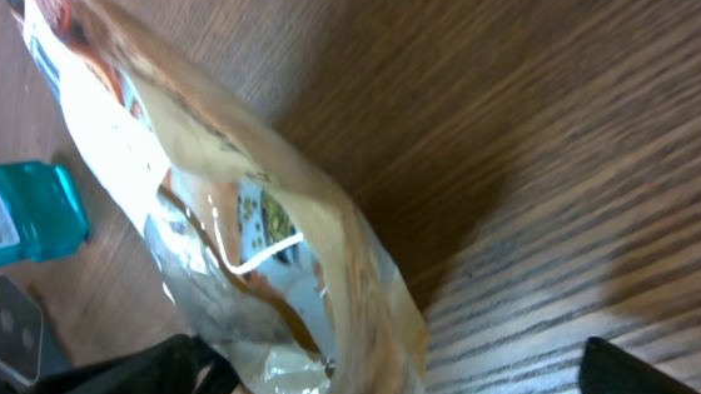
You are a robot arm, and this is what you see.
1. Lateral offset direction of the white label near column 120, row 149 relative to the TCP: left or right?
Left
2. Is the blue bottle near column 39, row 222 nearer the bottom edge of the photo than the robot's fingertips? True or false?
False
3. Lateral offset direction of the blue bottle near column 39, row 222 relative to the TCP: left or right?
Left
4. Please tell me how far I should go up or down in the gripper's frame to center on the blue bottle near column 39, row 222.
5.4 cm down
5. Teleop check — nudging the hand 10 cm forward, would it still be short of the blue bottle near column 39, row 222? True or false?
True
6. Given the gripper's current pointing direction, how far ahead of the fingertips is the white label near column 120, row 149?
~2.0 cm
